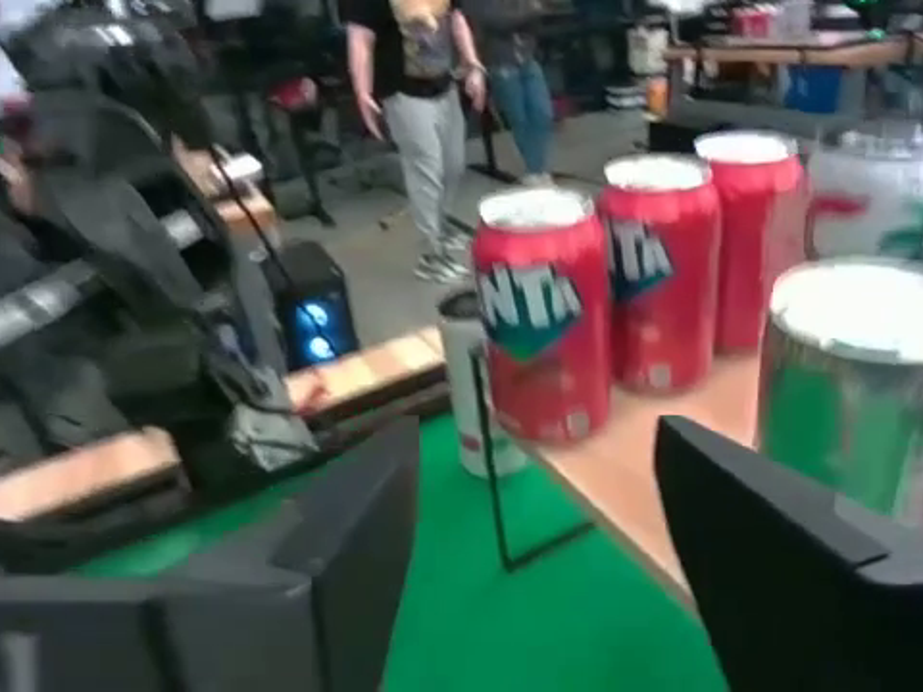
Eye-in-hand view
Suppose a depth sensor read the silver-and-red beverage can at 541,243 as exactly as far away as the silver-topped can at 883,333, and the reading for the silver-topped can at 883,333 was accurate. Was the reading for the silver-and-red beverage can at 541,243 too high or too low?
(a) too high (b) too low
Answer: b
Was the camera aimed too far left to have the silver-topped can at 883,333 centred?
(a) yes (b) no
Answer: a
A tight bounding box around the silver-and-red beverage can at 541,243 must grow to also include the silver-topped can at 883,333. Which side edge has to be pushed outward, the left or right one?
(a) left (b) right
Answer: b
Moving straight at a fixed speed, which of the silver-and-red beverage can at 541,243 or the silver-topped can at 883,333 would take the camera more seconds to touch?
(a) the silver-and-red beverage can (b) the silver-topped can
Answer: a
